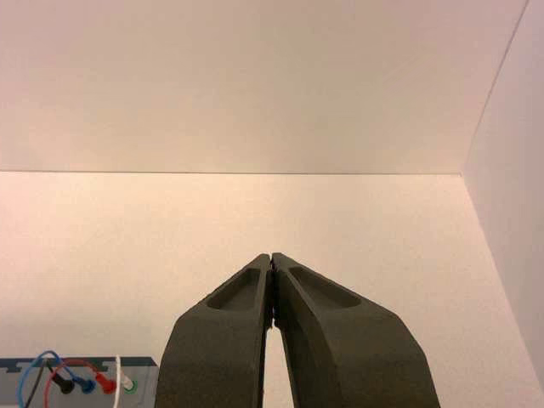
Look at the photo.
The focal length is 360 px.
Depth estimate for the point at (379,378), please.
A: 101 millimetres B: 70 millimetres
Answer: B
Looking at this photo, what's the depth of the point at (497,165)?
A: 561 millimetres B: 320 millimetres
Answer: A
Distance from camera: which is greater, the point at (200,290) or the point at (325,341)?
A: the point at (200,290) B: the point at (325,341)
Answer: A
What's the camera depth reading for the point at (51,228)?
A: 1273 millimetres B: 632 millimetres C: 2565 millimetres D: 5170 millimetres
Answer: B
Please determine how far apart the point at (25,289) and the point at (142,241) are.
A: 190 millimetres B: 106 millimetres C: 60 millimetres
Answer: A
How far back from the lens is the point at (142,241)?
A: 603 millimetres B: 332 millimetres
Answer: A
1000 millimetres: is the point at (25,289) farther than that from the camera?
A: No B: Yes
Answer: A
